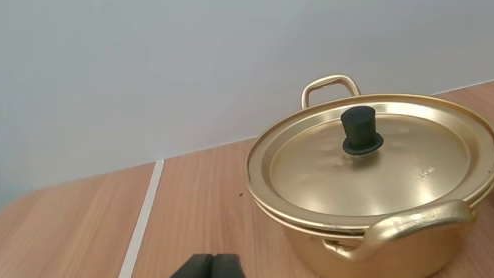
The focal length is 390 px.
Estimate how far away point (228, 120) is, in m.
0.479
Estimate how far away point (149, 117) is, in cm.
47.2
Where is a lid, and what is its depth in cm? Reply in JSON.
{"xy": [336, 166], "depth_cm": 25.9}
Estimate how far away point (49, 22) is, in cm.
40.4
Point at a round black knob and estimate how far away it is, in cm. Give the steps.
Pixel: (363, 139)
Endpoints: (354, 107), (365, 153)
Apparent size = sqrt((365 - 354)^2 + (153 - 107)^2) = 47 px
True size: about 3.2 cm
Depth = focal length * true size / apparent size = 390 * 3.2 / 47 = 26.6 cm
